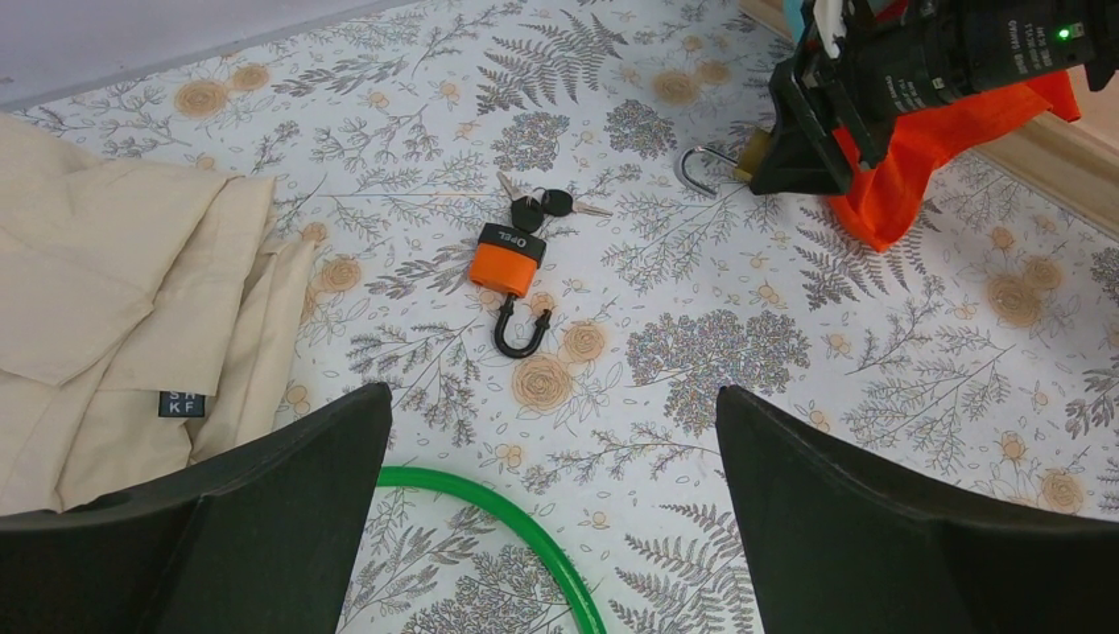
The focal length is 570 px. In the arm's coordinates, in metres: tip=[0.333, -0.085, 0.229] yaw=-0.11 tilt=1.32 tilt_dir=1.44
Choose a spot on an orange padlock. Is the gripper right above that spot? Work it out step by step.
Orange padlock: pixel (511, 251)
Where the gripper would land: (534, 508)
Error right in the picture ~ -0.019 m
Error up in the picture ~ 0.164 m
Picture right, in the arm's axes = (cos(yaw), sin(yaw)) = (cos(-0.11), sin(-0.11)) = (0.994, -0.110)
Picture up, in the arm's axes = (-sin(yaw), cos(yaw)) = (0.110, 0.994)
Move = error right * picture right + error up * picture up = -0.019 * (0.994, -0.110) + 0.164 * (0.110, 0.994) = (-0.001, 0.165) m
Target = tip + move = (0.333, -0.085) + (-0.001, 0.165) = (0.332, 0.080) m
Length of the move = sqrt((-0.001)**2 + 0.165**2) = 0.165 m
Lined up (within 0.02 m)? 0.165 >= 0.02, so no
